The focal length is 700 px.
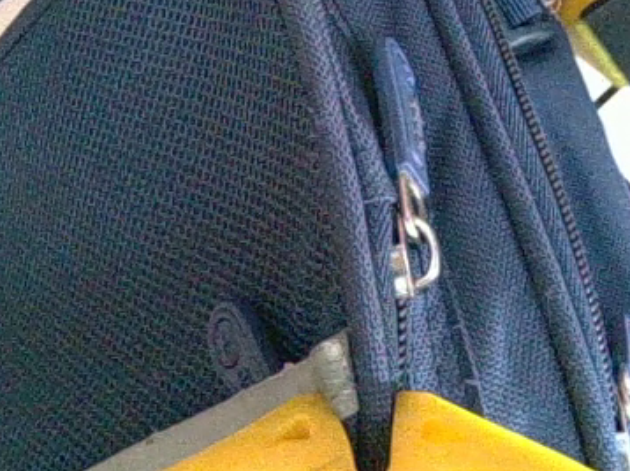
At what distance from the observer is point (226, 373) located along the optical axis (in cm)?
11.1

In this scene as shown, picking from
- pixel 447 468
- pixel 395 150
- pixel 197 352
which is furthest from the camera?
pixel 197 352

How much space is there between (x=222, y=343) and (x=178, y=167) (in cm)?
3.2

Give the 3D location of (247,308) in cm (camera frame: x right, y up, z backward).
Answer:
(-1.0, -1.1, -11.0)

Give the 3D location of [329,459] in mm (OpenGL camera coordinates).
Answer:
(2, -23, -75)

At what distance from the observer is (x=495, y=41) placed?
123mm

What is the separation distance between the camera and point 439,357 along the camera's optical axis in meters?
0.100

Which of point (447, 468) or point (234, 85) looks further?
point (234, 85)

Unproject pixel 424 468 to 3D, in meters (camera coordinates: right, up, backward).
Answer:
(0.011, -0.024, -0.073)

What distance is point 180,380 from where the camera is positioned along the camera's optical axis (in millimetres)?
120

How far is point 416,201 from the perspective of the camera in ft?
0.315

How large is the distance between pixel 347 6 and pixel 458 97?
0.079 ft

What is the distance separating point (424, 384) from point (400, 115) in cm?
3.8

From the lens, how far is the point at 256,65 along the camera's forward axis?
0.367 feet

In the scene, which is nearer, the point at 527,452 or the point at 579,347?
the point at 527,452

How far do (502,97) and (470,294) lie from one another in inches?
1.45

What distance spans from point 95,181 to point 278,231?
4.5 centimetres

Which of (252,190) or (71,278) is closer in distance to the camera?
(252,190)

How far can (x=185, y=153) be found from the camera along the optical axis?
120mm

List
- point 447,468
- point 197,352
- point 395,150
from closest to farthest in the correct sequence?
point 447,468
point 395,150
point 197,352

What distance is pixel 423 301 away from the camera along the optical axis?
9.6cm

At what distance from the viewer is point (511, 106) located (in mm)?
120

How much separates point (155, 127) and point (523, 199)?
6.5 cm
